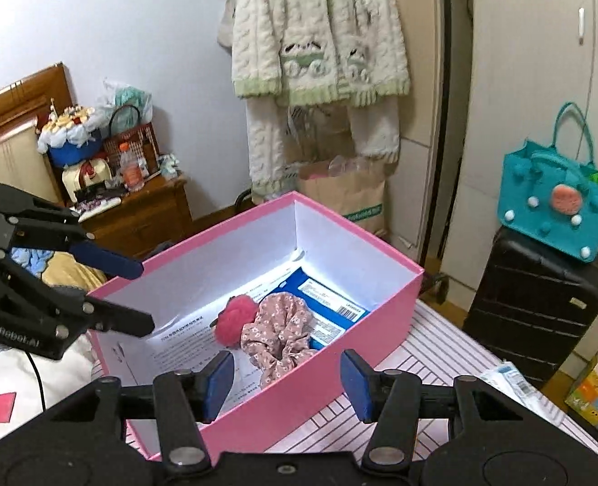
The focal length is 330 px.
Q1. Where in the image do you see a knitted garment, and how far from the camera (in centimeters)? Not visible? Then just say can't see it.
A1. (318, 36), 85.2 centimeters

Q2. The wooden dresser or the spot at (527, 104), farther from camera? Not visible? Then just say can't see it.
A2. wooden dresser

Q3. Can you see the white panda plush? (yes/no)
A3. no

